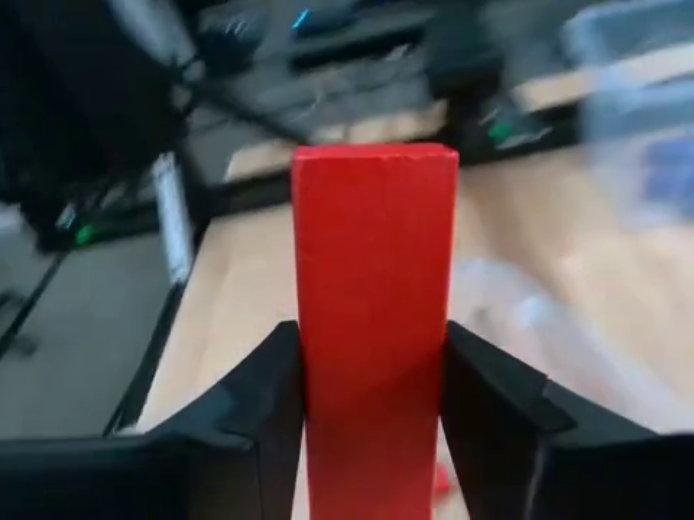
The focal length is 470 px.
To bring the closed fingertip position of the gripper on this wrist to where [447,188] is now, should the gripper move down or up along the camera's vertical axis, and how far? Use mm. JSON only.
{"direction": "up", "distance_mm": 31}

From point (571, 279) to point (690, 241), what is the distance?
108 millimetres

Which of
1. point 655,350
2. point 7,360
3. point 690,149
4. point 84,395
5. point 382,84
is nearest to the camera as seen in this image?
point 655,350

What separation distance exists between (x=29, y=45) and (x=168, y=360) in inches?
14.74

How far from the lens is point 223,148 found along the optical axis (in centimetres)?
68.6

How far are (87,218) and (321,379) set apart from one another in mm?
709

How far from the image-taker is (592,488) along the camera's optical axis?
52mm

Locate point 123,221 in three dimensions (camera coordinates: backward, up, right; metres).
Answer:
(-0.671, 0.056, -0.326)

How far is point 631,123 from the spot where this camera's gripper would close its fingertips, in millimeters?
381

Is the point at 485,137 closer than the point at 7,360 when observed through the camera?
Yes

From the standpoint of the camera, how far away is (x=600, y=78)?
400 millimetres

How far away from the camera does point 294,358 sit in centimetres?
8.6

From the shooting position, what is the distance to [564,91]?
2.108ft

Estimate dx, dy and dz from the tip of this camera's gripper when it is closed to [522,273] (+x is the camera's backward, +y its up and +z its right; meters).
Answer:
(-0.334, 0.006, 0.157)

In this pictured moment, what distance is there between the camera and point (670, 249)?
0.421 meters

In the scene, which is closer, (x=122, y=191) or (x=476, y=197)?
(x=476, y=197)

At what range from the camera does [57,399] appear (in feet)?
5.156

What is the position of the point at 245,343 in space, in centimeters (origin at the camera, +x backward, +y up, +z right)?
(-46.6, -8.3, -10.2)

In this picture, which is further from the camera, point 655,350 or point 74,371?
point 74,371

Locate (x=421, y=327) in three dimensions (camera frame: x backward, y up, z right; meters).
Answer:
(-0.092, -0.013, 0.014)

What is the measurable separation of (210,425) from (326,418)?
0.040 meters

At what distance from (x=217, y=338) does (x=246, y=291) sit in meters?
0.066

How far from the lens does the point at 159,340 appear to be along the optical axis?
1.637 ft

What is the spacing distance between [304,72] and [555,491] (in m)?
0.962

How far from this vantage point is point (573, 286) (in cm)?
41.9

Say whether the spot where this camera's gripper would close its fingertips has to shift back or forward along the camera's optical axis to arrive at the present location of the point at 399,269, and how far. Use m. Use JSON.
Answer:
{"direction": "back", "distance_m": 0.021}

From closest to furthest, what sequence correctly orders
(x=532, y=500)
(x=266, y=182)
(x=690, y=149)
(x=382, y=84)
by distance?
(x=532, y=500), (x=690, y=149), (x=266, y=182), (x=382, y=84)
